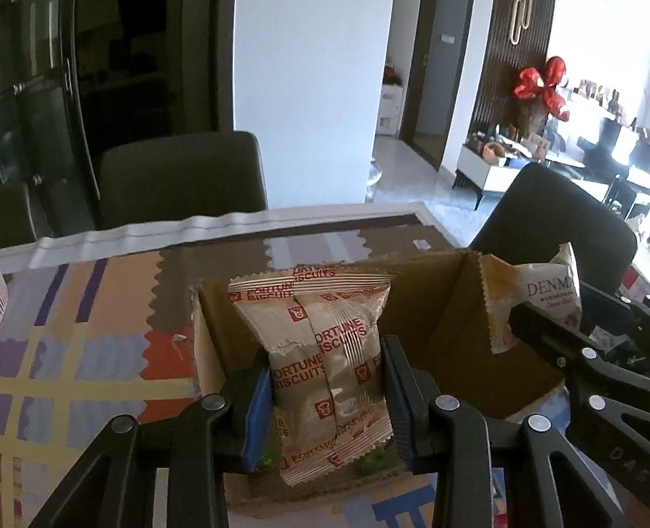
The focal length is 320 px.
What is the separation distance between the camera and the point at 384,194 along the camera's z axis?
7.283 ft

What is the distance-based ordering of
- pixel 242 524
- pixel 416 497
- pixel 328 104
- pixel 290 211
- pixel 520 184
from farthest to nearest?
pixel 328 104
pixel 520 184
pixel 290 211
pixel 416 497
pixel 242 524

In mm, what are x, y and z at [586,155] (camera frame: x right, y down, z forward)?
(2923, -1219, 2482)

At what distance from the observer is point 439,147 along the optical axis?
9.287 feet

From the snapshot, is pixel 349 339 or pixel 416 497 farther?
pixel 416 497

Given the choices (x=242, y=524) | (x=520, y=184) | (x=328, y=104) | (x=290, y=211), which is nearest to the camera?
(x=242, y=524)

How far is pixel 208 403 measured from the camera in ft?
0.241

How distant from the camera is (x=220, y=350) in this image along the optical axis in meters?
0.246

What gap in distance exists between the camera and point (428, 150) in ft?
9.829

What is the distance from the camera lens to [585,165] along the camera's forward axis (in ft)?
8.212

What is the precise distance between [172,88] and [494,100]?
2.222 m

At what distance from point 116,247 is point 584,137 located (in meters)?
4.012

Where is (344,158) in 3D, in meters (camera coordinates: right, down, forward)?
(0.086, -0.461, 1.331)

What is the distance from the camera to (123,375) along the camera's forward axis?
0.286m

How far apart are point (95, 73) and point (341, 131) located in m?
2.807

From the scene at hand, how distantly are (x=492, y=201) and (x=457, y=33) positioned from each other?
173.5 cm

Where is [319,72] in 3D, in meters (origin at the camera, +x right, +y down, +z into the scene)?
(-0.023, -0.734, 1.054)

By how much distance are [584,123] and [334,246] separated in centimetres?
354.7

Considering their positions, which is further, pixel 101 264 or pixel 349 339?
pixel 101 264

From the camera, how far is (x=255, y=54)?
94.9 cm

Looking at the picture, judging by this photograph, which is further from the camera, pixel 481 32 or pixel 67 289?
pixel 481 32

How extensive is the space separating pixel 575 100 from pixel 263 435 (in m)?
3.355

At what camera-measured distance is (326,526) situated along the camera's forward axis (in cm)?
19.9
